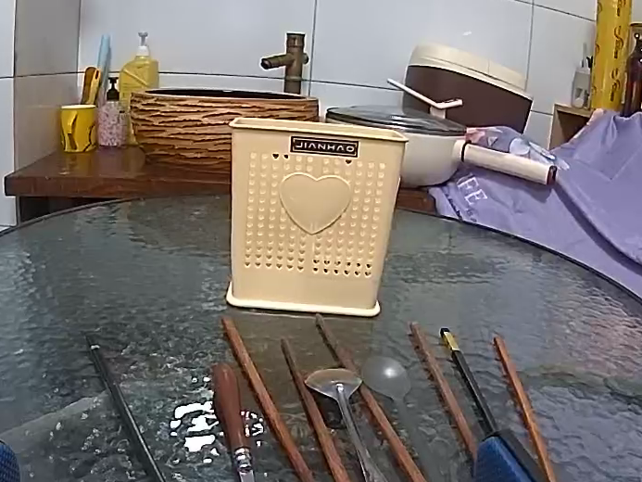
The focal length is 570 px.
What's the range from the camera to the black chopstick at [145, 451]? around 29.9cm
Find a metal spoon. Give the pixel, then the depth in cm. [358, 437], 31.3cm
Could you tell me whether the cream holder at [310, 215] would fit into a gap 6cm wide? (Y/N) N
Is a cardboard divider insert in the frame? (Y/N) N
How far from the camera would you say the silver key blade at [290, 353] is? I can't find the silver key blade in this picture.
